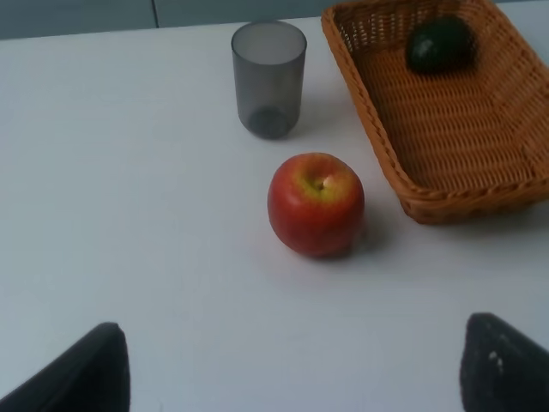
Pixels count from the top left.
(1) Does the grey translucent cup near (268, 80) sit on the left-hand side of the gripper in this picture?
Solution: yep
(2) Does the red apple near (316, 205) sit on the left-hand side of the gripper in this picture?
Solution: nope
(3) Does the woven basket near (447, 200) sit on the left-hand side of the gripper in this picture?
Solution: nope
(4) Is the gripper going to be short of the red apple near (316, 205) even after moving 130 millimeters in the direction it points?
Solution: yep
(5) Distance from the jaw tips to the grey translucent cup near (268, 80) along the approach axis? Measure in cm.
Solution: Something like 35.8 centimeters.
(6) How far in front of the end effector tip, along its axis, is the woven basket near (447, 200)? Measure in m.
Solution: That'd be 0.259 meters.
